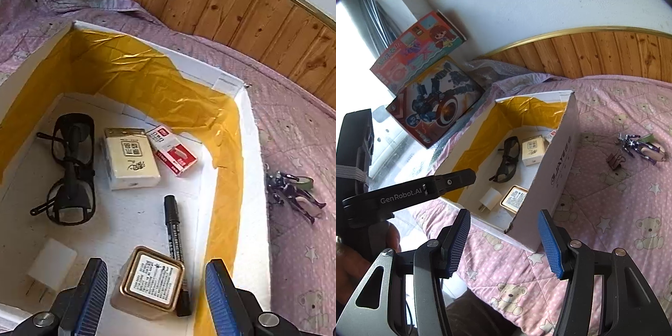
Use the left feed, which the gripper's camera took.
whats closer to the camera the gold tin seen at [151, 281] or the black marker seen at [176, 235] The gold tin
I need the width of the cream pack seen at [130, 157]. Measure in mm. 54 millimeters
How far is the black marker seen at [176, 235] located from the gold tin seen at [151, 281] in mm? 83 millimeters
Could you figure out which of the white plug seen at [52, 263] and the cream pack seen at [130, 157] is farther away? The cream pack
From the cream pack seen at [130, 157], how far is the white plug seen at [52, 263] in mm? 145 millimeters
